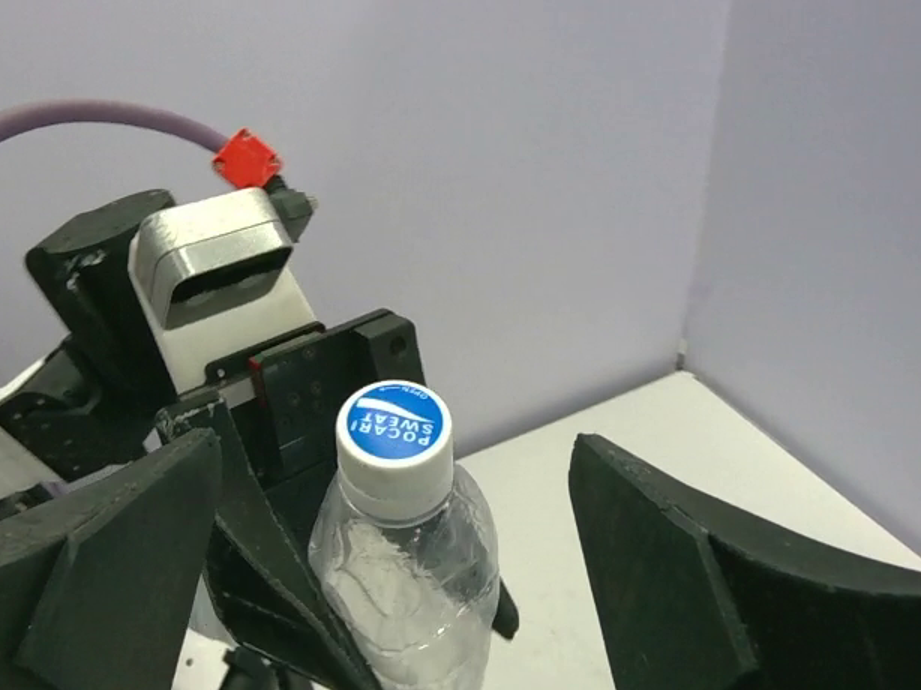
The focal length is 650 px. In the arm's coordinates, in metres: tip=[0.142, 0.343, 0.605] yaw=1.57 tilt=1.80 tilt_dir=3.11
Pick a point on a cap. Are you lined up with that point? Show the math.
Cap: pixel (395, 453)
Spot straight below the gripper: (407, 519)
Offset right in the picture ≈ -0.001 m
Offset up in the picture ≈ 0.005 m
Picture right, in the arm's axes = (cos(yaw), sin(yaw)) = (cos(1.57), sin(1.57)) = (0.001, 1.000)
Picture up, in the arm's axes = (-sin(yaw), cos(yaw)) = (-1.000, 0.001)
Move = offset right · picture right + offset up · picture up = -0.001 · (0.001, 1.000) + 0.005 · (-1.000, 0.001) = (-0.005, -0.001) m
Target = tip + move = (0.142, 0.343) + (-0.005, -0.001) = (0.137, 0.342) m
Distance to move = √((-0.005)² + (-0.001)²) = 0.005 m
Lined up (within 0.02 m)? 0.005 < 0.02, so yes
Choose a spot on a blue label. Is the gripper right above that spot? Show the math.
Blue label: pixel (395, 413)
Spot straight below the gripper: (407, 519)
Offset right in the picture ≈ 0.000 m
Offset up in the picture ≈ 0.017 m
Picture right, in the arm's axes = (cos(yaw), sin(yaw)) = (cos(1.57), sin(1.57)) = (0.001, 1.000)
Picture up, in the arm's axes = (-sin(yaw), cos(yaw)) = (-1.000, 0.001)
Move = offset right · picture right + offset up · picture up = 0.000 · (0.001, 1.000) + 0.017 · (-1.000, 0.001) = (-0.017, 0.000) m
Target = tip + move = (0.142, 0.343) + (-0.017, 0.000) = (0.125, 0.343) m
Distance to move = √((-0.017)² + 0.000²) = 0.017 m
Lined up (within 0.02 m)? 0.017 < 0.02, so yes
